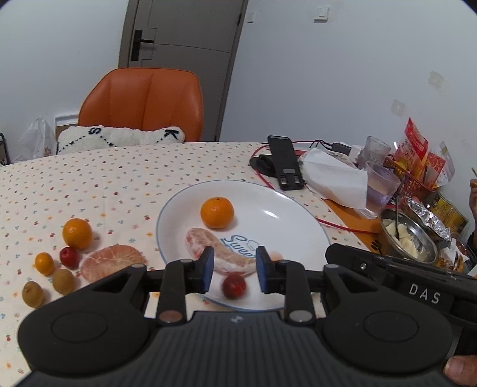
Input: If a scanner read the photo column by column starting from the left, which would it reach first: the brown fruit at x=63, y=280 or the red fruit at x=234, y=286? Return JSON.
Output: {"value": "the brown fruit"}
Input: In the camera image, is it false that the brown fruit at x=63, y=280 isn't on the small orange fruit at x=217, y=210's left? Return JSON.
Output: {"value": "yes"}
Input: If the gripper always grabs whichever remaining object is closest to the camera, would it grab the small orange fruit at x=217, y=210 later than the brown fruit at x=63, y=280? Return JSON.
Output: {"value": "yes"}
